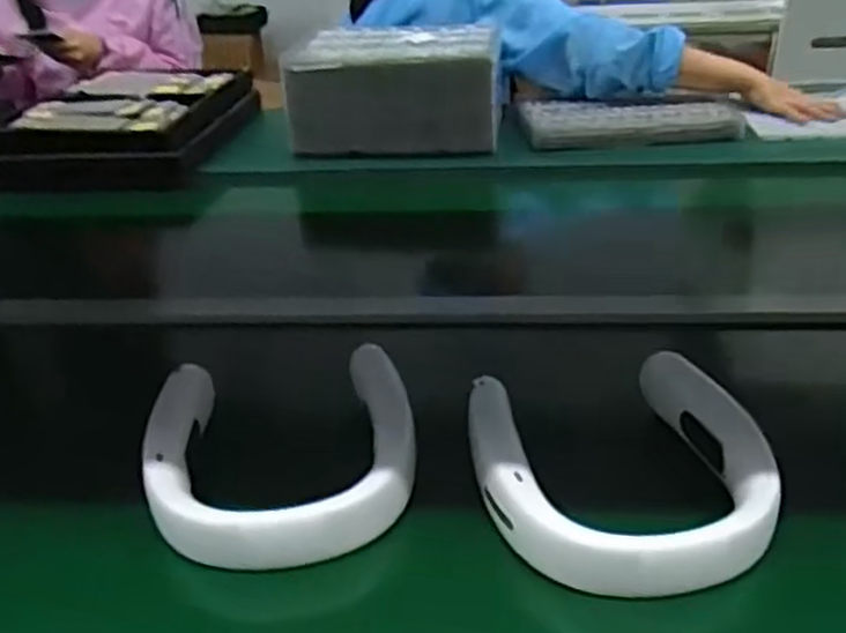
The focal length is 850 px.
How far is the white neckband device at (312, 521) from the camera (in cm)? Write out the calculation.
Endpoints: (142, 456), (416, 456)
Physical size ≈ 19.4 cm
Size in pixels = 416 − 142 = 274 px
Depth = focal length × physical size / size in pixels = 850 × 19.4 / 274 = 60.2 cm
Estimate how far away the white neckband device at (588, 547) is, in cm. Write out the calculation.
Endpoints: (474, 474), (780, 474)
Physical size ≈ 20.4 cm
Size in pixels = 780 − 474 = 306 px
Depth = focal length × physical size / size in pixels = 850 × 20.4 / 306 = 56.7 cm
